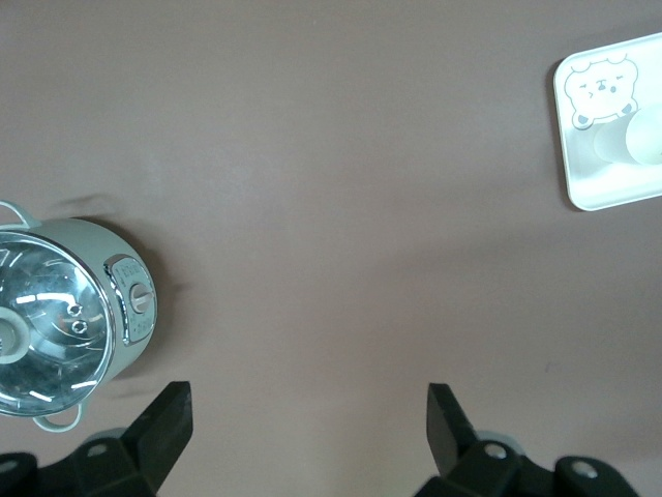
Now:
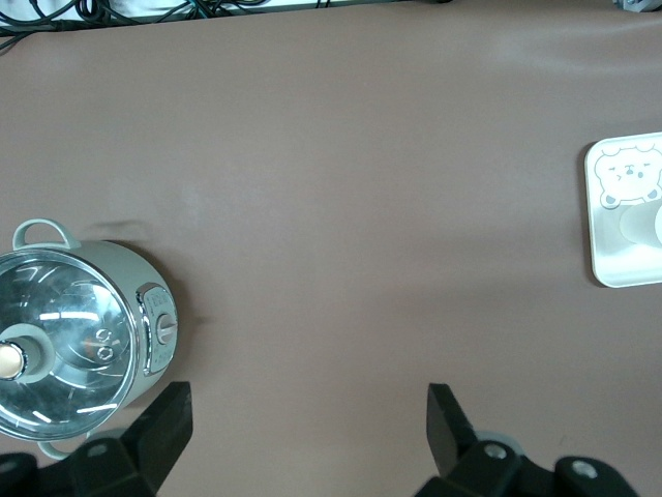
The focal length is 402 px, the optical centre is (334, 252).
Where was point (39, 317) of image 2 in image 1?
[16, 300]
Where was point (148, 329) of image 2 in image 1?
[121, 301]
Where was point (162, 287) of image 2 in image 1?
[133, 257]
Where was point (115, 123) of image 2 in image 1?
[60, 95]
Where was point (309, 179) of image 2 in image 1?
[269, 132]
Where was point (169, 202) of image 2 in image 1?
[129, 172]
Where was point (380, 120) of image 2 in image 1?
[334, 61]
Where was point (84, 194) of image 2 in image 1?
[42, 172]
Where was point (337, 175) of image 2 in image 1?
[297, 124]
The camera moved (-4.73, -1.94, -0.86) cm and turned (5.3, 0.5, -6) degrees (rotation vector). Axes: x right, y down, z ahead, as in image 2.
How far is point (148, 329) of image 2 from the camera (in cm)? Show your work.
Match in image 1: (121, 301)
Lens distortion: small
Without the rotation = (121, 301) rotated by (-5.3, -0.5, 6) degrees = (108, 316)
Shift in x = 108 − 148 = -40 px
Pixels from centre = 108 − 334 = -226 px
Depth = (focal length × move right − pixels from centre × move ahead) ÷ shift = (402 × (-4.73) − (-226) × (-0.86)) ÷ (-40) = (-1901.46 − 194.36) ÷ (-40) = -2095.82 ÷ (-40) = 52.4 cm
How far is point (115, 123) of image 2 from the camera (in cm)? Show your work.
Match in image 1: (60, 95)
Lens distortion: small
Without the rotation = (60, 95) rotated by (-5.3, -0.5, 6) degrees = (80, 109)
Shift in x = 80 − 115 = -35 px
Pixels from centre = 80 − 334 = -254 px
Depth = (focal length × move right − pixels from centre × move ahead) ÷ shift = (402 × (-4.73) − (-254) × (-0.86)) ÷ (-35) = (-1901.46 − 218.44) ÷ (-35) = -2119.9 ÷ (-35) = 60.6 cm
